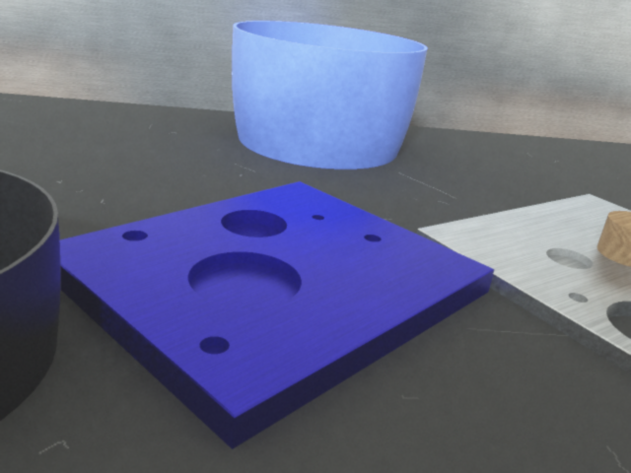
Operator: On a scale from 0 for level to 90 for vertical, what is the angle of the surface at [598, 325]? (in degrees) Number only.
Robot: 0
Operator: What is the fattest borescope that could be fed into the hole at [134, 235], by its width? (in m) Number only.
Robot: 0.012
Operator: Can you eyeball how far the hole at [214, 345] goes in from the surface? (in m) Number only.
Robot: 0.004
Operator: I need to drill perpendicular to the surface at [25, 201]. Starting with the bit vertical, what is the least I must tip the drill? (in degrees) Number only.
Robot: 88
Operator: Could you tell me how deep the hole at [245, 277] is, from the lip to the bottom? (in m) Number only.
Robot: 0.006
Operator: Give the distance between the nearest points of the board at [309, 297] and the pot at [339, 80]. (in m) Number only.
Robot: 0.067
